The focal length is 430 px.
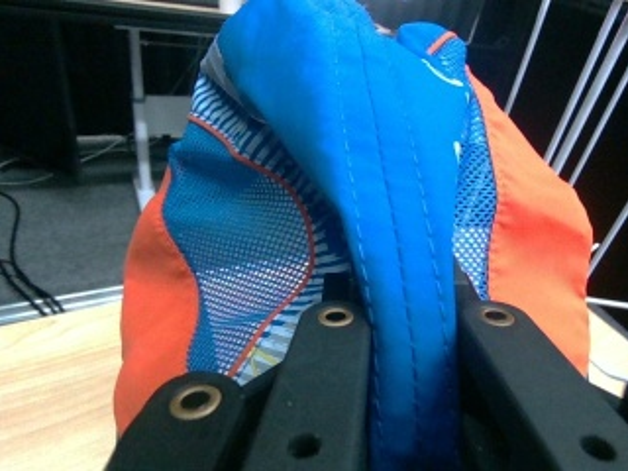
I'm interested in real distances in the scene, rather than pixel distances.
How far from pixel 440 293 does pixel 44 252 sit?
1612 millimetres

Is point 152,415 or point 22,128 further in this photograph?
point 22,128

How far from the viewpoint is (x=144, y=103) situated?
1.561 meters

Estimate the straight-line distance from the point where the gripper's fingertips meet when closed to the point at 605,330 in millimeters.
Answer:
652

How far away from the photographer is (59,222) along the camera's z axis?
5.092 ft

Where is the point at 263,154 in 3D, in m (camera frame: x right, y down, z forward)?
(-0.013, -0.022, 0.118)

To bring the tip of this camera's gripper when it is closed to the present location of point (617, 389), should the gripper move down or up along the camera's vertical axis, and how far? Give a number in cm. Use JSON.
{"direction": "down", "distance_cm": 18.9}

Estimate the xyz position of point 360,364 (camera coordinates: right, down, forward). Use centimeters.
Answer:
(0.7, 1.9, 6.4)

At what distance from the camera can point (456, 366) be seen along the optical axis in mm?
75

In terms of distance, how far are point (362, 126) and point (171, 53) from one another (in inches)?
74.31

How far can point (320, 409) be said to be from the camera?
5.5 centimetres

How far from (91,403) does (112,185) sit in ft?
5.114

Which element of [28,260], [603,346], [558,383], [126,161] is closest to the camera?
[558,383]

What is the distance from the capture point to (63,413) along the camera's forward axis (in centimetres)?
39.4

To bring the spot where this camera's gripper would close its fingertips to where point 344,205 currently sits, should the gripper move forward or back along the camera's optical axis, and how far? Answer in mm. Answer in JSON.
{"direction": "back", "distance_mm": 30}

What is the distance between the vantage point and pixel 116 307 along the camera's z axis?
500mm

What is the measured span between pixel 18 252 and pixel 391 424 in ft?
5.351

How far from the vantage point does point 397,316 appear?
77mm

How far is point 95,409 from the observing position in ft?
1.309

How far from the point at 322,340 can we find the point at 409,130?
0.151 ft

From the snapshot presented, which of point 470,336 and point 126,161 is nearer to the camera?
point 470,336

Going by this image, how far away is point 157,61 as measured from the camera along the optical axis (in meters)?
1.746

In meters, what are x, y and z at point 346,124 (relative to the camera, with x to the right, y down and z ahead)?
(0.007, -0.023, 0.086)

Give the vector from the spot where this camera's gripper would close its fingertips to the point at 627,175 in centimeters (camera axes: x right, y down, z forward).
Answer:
(68.1, -14.2, 77.8)

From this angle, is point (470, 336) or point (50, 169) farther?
point (50, 169)

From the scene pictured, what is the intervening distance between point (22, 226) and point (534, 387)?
69.46 inches

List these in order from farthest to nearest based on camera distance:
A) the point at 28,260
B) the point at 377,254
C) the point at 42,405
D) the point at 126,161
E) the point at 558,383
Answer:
the point at 126,161, the point at 28,260, the point at 42,405, the point at 377,254, the point at 558,383
